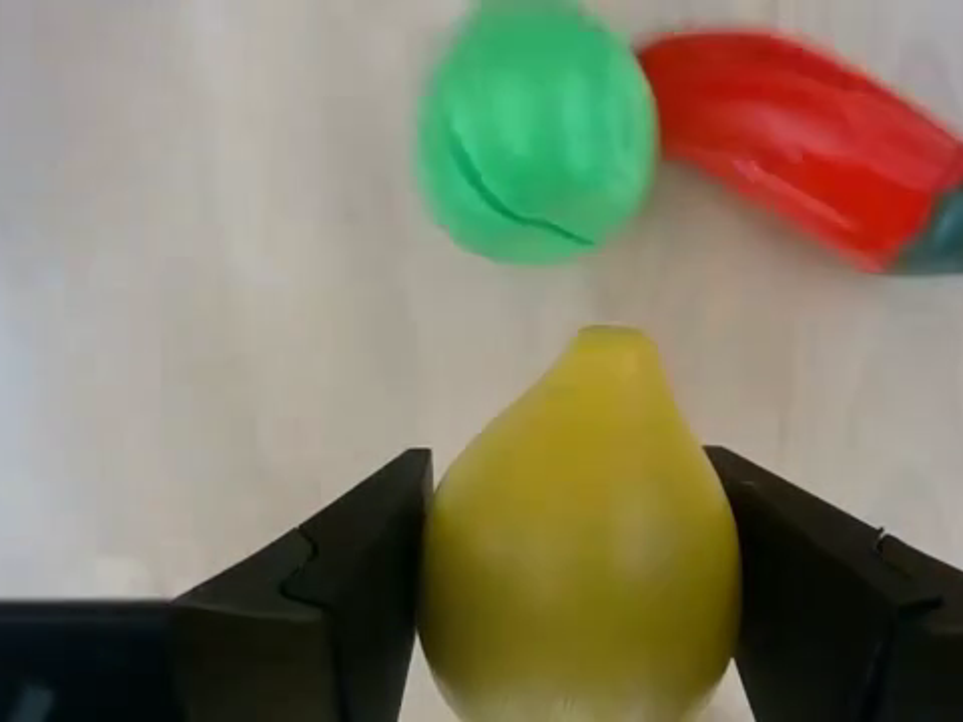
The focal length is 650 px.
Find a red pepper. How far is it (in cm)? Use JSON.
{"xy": [777, 119], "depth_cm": 12.6}
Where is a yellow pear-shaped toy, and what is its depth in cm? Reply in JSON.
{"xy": [582, 612], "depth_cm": 6.5}
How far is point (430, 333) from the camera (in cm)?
16.0
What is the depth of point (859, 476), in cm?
15.1
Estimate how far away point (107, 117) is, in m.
0.165
